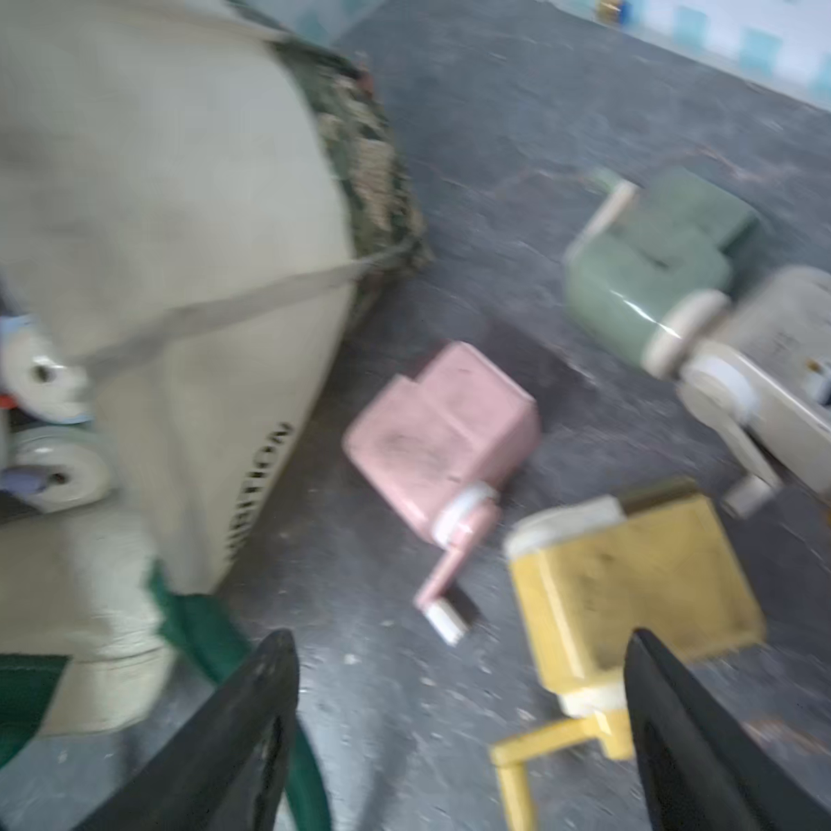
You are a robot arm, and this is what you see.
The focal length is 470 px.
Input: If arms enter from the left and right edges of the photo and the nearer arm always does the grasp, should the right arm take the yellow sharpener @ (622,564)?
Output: yes
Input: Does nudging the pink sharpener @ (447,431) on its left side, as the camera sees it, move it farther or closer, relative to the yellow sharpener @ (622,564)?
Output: closer
